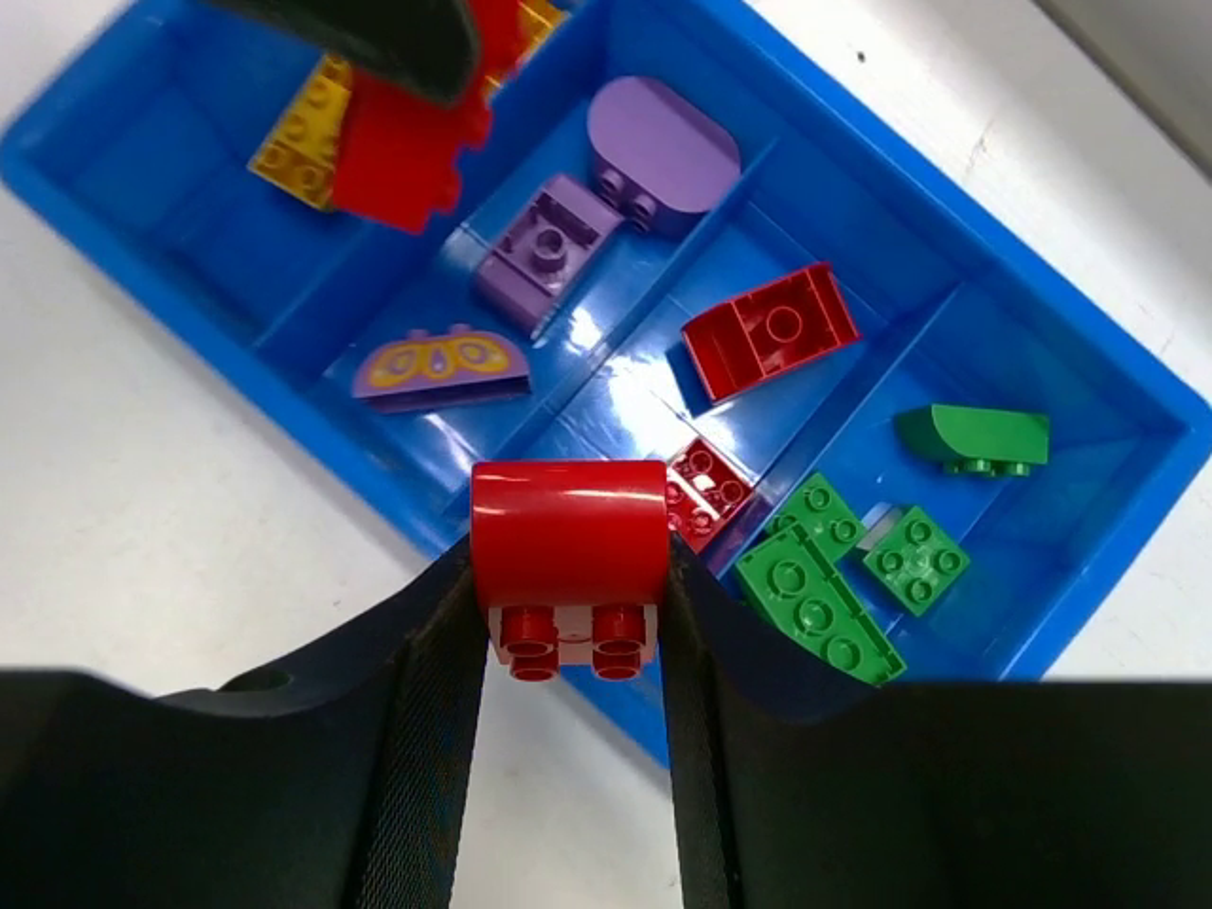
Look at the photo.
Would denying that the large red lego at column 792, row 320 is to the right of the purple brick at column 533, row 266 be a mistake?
Yes.

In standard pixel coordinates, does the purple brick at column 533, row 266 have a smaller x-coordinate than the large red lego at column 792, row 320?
Yes.

